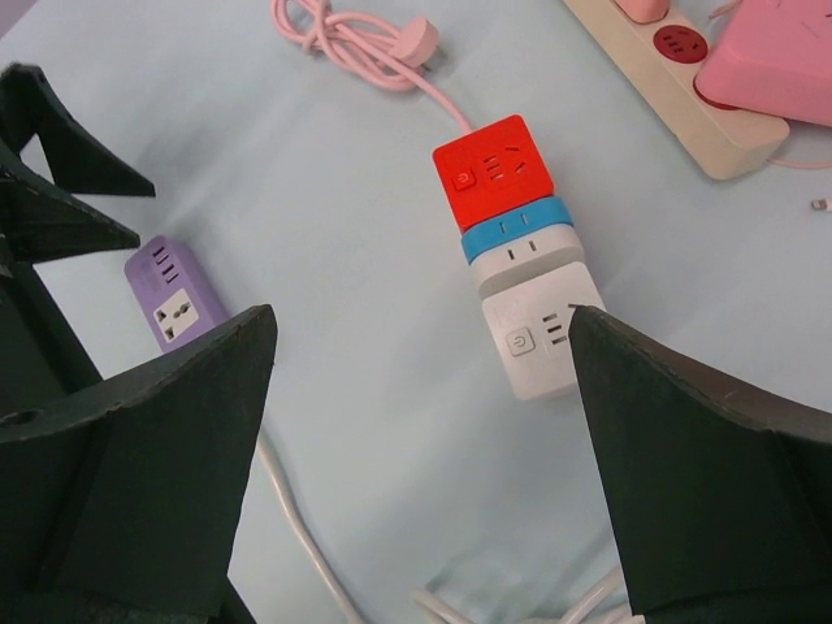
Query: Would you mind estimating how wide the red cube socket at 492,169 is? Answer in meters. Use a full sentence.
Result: The red cube socket at 492,169 has a width of 0.061 meters.
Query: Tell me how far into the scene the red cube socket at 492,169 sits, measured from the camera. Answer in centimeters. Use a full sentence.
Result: Looking through the camera, the red cube socket at 492,169 is about 31.7 centimeters away.
